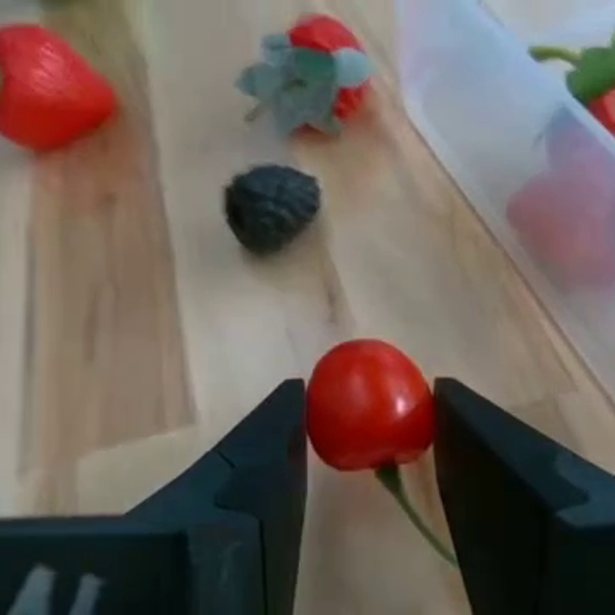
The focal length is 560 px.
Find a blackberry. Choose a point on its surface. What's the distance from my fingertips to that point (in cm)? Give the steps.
Where the fingertips would meet: at (375, 405), depth: about 10.9 cm
Blackberry: at (272, 195), depth: about 14.6 cm
Ahead = object depth - fingertip depth = 14.6 - 10.9 = 3.7 cm
Right of the fingertips: about -2.3 cm
Down from the fingertips: about -4.9 cm
Distance = sqrt(ahead^2 + right^2 + down^2) = sqrt(3.7^2 + (-2.3)^2 + (-4.9)^2) = 6.6 cm
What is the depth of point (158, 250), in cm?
16.5
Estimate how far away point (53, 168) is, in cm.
19.0
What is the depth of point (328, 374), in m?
0.103
